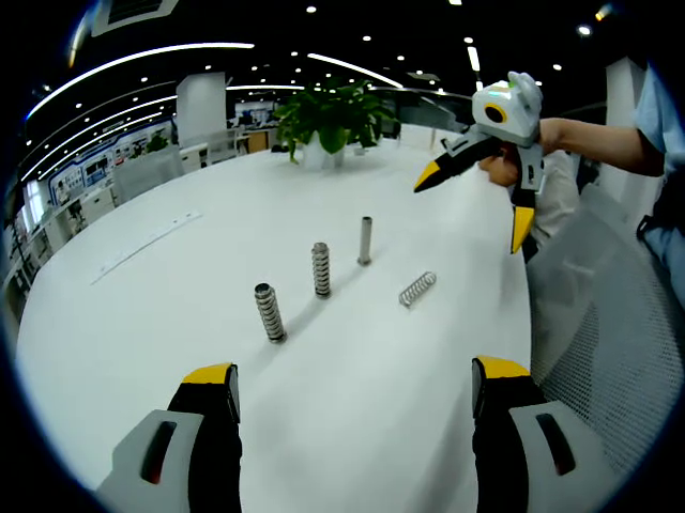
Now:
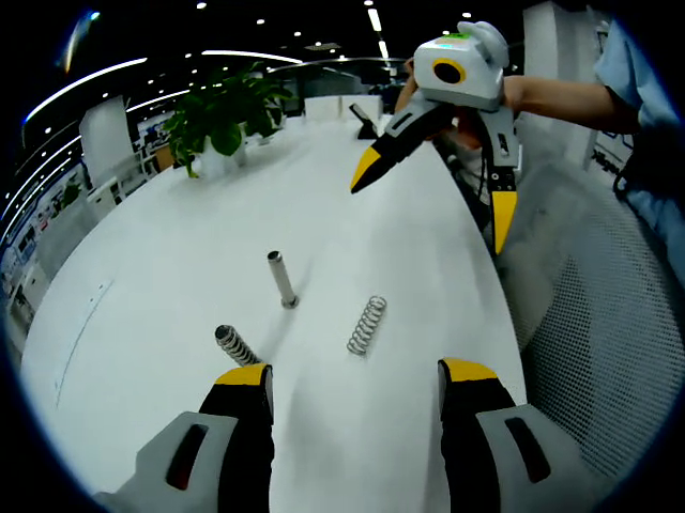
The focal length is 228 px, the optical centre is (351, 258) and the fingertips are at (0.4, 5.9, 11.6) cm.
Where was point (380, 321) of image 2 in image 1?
[427, 290]
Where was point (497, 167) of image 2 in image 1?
[523, 189]
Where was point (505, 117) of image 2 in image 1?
[536, 152]
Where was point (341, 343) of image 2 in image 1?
[395, 294]
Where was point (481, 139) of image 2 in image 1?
[518, 169]
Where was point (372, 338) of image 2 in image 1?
[418, 298]
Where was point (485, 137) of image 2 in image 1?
[520, 167]
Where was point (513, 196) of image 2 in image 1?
[530, 211]
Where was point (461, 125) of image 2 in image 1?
[507, 156]
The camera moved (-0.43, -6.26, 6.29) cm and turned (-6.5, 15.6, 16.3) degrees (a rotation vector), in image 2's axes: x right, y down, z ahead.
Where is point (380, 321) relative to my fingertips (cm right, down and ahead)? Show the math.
Match in image 1: (427, 290)
Lens distortion: small
With the camera's turn undone = (427, 290) rotated by (6.5, -15.6, -16.3) degrees = (365, 250)
Parallax in y = 250 - 321 = -71 px
Pixels from centre = 250 - 258 = -8 px
Depth = (focal length × move down - pixels from centre × move ahead) / parallax = (228 × (-6.26) - (-8) × 6.29) / (-71) = (-1427.28 - (-50.32)) / (-71) = -1376.96 / (-71) = 19.4 cm
Right of the camera = (x - centre x) × depth / focal length = (380 - 351) × 19.4 / 228 = 2.5 cm
Down from the camera = (y - centre y) × depth / focal length = (321 - 258) × 19.4 / 228 = 5.4 cm
Offset = (right, down, depth) - fingertips = (2.5, 5.4, 19.4) - (0.4, 5.9, 11.6) = (2.1, -0.5, 7.8) cm
Between the fingers? no
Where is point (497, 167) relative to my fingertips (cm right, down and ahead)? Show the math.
Match in image 1: (523, 189)
Lens distortion: too large to triangulate
Depth by eye ≈ 14.5 cm
Right of the camera ≈ 11.7 cm
Down from the camera ≈ -7.4 cm
Offset = (right, down, depth) - fingertips = (11.7, -7.4, 14.5) - (0.4, 5.9, 11.6) = (11.3, -13.3, 2.9) cm
Between the fingers? no
